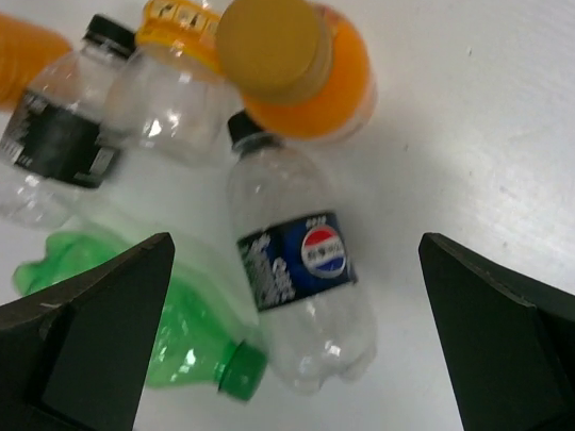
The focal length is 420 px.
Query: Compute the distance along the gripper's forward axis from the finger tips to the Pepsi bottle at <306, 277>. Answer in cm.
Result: 2.0 centimeters
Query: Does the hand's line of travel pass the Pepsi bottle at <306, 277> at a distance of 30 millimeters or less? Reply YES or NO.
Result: NO
